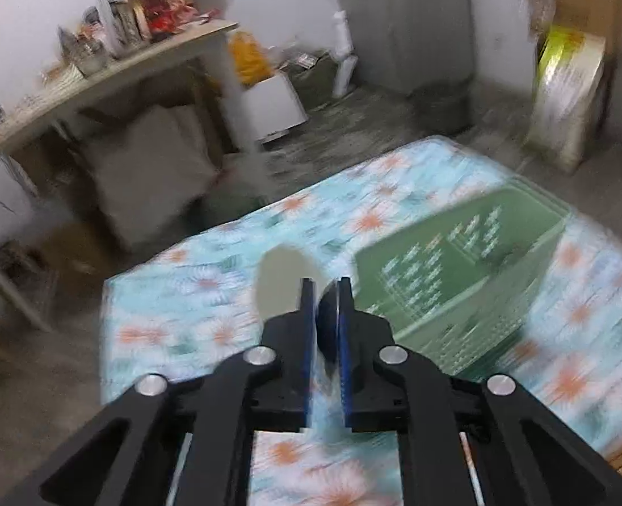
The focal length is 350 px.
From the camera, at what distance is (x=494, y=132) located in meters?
1.408

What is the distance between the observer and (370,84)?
2.023m

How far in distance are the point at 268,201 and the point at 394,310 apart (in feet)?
3.231

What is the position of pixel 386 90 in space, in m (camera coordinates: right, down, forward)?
(0.458, -0.979, 1.920)

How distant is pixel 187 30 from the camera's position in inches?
42.19

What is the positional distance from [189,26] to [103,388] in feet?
4.370

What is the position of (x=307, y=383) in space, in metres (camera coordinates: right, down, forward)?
(-0.001, 0.031, 0.078)

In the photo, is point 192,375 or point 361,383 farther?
point 192,375

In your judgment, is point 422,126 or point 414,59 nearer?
point 422,126

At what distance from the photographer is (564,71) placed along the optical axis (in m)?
0.945

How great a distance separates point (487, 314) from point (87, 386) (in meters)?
1.164

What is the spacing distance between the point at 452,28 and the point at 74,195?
2142 millimetres

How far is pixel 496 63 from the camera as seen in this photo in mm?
1728

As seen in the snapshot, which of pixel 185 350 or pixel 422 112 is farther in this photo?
pixel 422 112

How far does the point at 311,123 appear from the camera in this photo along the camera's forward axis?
1.859m

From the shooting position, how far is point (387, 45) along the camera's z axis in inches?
65.09

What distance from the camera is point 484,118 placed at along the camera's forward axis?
1516 millimetres

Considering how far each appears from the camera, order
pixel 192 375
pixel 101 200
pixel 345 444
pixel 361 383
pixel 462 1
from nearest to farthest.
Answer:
pixel 361 383 < pixel 345 444 < pixel 192 375 < pixel 101 200 < pixel 462 1

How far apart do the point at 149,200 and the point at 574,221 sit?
1427mm

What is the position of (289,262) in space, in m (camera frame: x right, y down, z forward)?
(-0.010, 0.005, 0.167)

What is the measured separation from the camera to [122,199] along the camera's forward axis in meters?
1.246

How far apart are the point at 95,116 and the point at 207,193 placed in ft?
3.085

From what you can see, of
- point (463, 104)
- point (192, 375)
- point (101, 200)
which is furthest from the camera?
point (463, 104)
